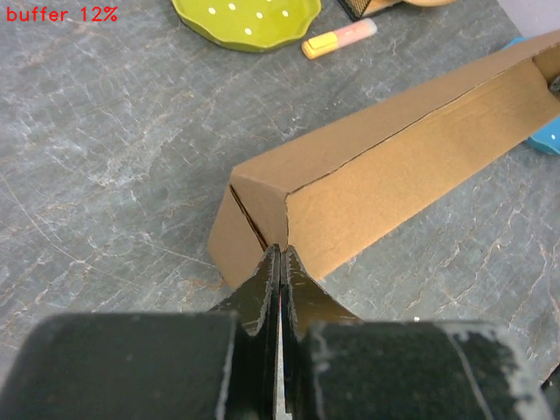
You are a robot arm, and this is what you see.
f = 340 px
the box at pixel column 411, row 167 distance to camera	210 mm
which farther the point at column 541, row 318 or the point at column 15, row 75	the point at column 541, row 318
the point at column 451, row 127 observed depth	224 mm
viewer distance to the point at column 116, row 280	303 mm
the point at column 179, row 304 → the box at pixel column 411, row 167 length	231 mm
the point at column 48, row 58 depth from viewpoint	339 mm
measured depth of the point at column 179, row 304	312 mm
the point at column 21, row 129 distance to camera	314 mm
